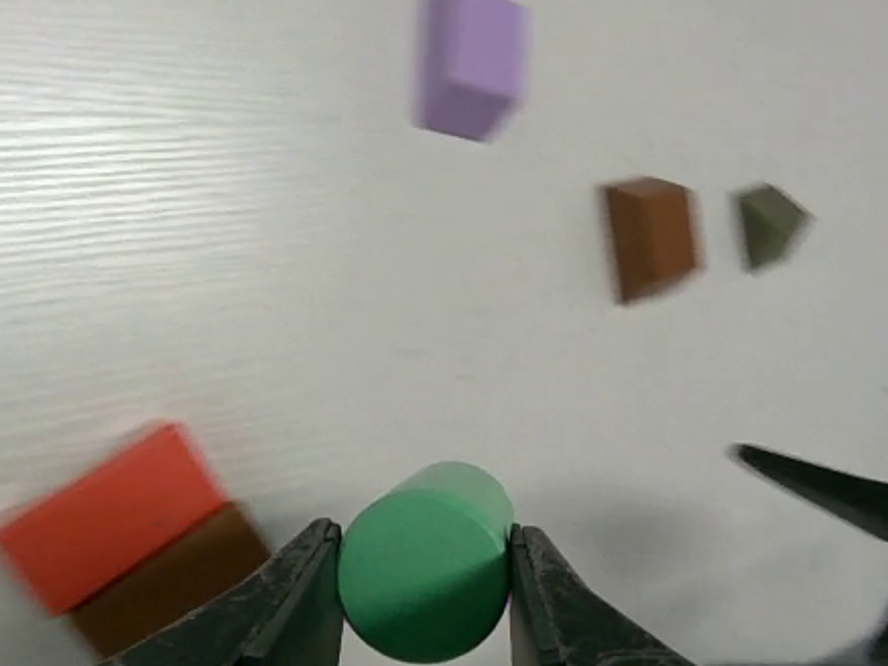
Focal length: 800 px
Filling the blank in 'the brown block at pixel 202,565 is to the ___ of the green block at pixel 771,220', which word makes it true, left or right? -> left
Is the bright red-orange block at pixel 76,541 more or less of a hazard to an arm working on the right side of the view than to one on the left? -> less
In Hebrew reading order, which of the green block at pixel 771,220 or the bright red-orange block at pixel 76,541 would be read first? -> the green block
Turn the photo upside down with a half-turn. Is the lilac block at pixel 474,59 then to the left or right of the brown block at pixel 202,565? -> left
